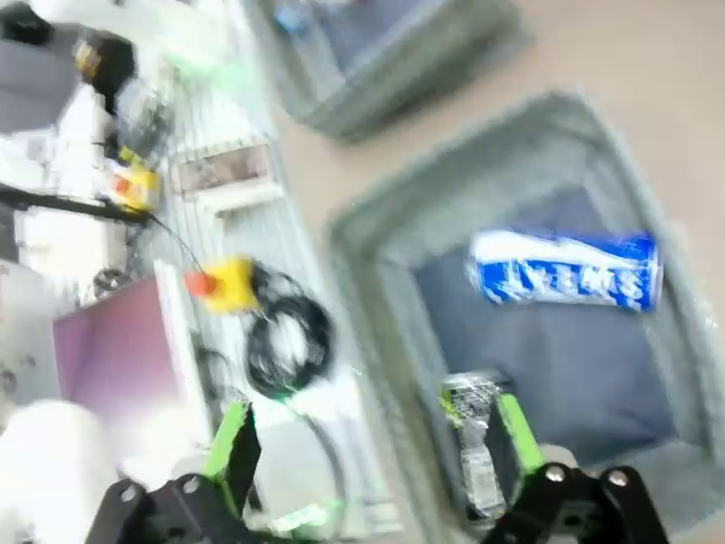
1. Please report the distance between the lens and the surface at x=516, y=6. In inches, please. No need to be exact. Digits only.
13
2. does the surface at x=679, y=88 sit closer to the lens than the surface at x=678, y=518 does
No
3. depth from camera for the blue white-lettered can located at x=566, y=273
In inches, please. No need to be exact. Digits only.
10
4. Tell me if the surface at x=666, y=358 is nearer to the camera than 4 inches.
No
5. Hey, which is nearer the camera, the surface at x=243, y=326 or the surface at x=276, y=514?
surface at x=276, y=514
6. Along the viewing direction, how far away is the surface at x=144, y=313, in inches? No need to be exact. Digits only.
28
